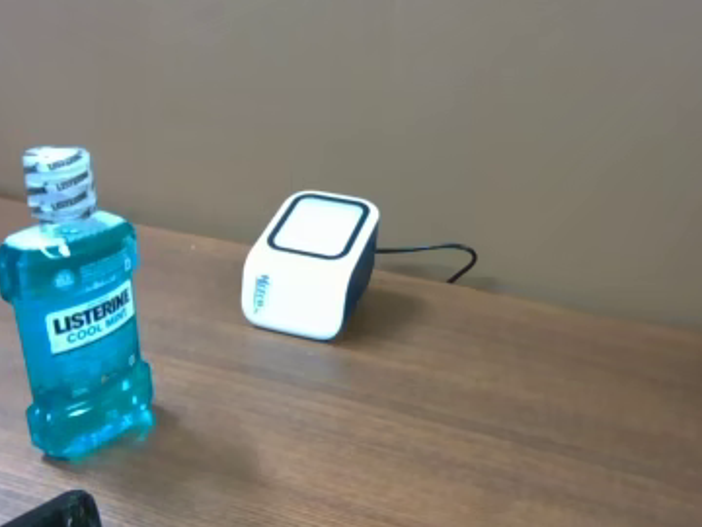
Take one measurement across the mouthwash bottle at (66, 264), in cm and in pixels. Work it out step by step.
Real size: about 17.4 cm
Edge pixels: (54, 147), (87, 454)
Apparent size = sqrt((87 - 54)^2 + (454 - 147)^2) = 309 px
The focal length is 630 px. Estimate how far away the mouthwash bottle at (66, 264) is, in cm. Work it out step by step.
Distance = focal length * real size / apparent size = 630 * 17.4 / 309 = 35.5 cm
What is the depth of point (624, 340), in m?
0.572
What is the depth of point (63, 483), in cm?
35.0
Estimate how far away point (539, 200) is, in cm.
61.8
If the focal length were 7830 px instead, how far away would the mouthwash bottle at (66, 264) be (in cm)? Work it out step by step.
Distance = focal length * real size / apparent size = 7830 * 17.4 / 309 = 440.9 cm
